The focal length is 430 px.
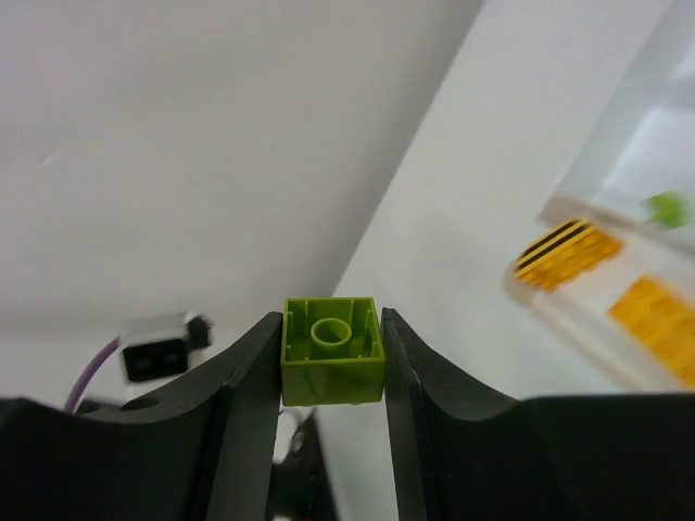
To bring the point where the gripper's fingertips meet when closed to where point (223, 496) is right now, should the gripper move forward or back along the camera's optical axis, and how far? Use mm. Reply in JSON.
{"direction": "back", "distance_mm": 77}

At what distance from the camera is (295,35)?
0.584 m

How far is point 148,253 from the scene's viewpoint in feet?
2.207

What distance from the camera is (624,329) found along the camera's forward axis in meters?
0.232

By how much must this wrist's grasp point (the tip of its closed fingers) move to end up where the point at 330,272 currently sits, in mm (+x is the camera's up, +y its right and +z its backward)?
(3, -28, -612)

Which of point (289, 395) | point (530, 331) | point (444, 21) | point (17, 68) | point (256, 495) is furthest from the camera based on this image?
point (444, 21)

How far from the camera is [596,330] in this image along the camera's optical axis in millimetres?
269

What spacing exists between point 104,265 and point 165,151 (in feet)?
0.686

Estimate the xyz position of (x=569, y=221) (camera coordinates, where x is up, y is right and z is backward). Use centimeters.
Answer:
(2.8, 14.6, -28.2)

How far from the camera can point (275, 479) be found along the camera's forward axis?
48.8 centimetres

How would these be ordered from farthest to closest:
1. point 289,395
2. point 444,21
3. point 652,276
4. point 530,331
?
point 444,21 > point 530,331 > point 652,276 > point 289,395

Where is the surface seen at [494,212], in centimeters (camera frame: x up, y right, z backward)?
(4.8, 13.5, -40.0)

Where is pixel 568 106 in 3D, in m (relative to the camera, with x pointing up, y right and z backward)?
(0.132, 0.184, -0.358)

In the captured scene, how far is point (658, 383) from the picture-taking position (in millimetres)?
227

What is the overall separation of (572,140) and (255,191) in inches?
18.12

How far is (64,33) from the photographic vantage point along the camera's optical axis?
20.72 inches

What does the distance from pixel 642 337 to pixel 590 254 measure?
0.071 m

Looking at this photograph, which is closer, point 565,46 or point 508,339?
point 508,339

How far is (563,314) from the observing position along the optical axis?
0.295 m

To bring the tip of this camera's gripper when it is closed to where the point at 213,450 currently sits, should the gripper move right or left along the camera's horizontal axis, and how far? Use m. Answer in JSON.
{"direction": "left", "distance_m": 0.016}

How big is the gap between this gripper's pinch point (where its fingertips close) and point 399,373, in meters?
0.058

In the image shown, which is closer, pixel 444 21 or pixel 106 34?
pixel 106 34

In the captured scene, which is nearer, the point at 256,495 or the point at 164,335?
the point at 256,495

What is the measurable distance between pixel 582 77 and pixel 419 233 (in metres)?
0.227

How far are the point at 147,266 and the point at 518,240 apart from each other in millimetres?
566

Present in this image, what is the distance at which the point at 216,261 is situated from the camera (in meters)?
0.703

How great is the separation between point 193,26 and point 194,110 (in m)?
0.105
